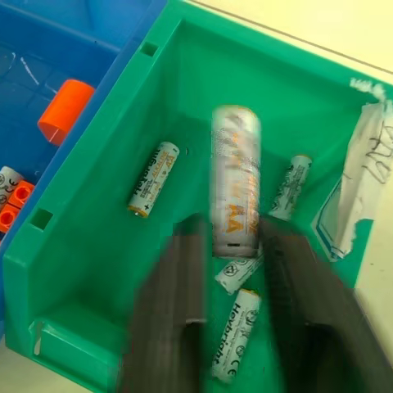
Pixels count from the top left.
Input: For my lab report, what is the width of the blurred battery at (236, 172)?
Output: About 1.6 cm.
